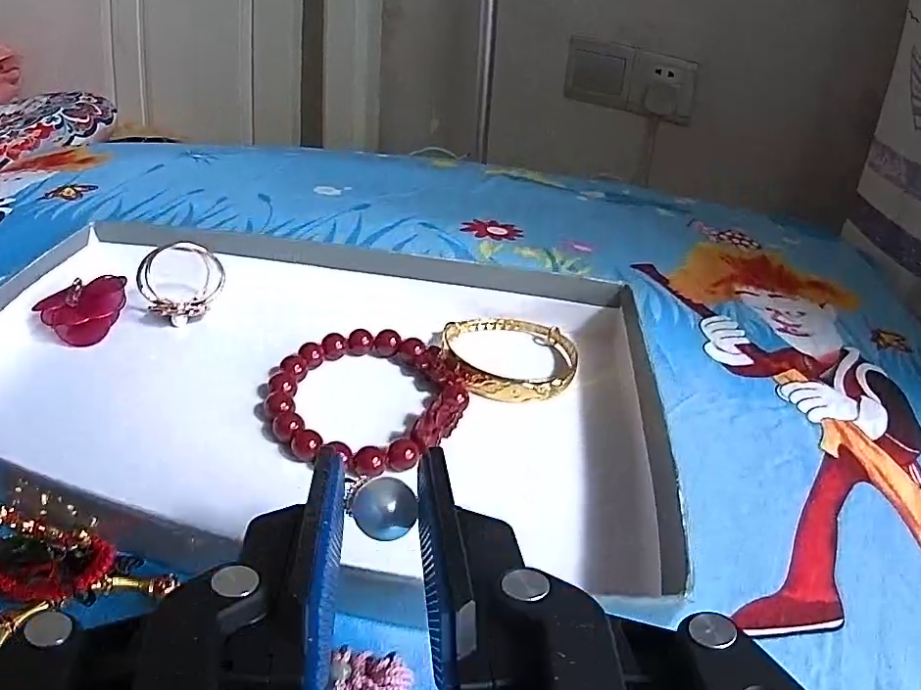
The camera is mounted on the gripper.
Input: Answer farther or closer: relative to the camera, which way must the blue-grey pearl near column 384, row 509 move to reach the grey tray near column 652, row 419?
Output: farther
Input: Toward the grey tray near column 652, row 419: does the grey-and-pink charm near column 372, row 683 go closer to the camera or farther from the camera?
Output: farther
Input: Does the blue-grey pearl near column 384, row 509 measure wider than 2.7 cm?
Output: no
Input: Across the image, toward the grey tray near column 652, row 419, which way does the grey-and-pink charm near column 372, row 683 need to go? Left or right?
Output: right
Input: In the photo, does the grey tray near column 652, row 419 lie right or left of the blue-grey pearl near column 384, row 509?
Output: right
Input: Which vertical direction in the frame gets the grey-and-pink charm near column 372, row 683 over to the blue-grey pearl near column 384, row 509?
Output: up
Input: To get the grey-and-pink charm near column 372, row 683 onto the grey tray near column 652, row 419, is the required image direction down or up?
Output: up
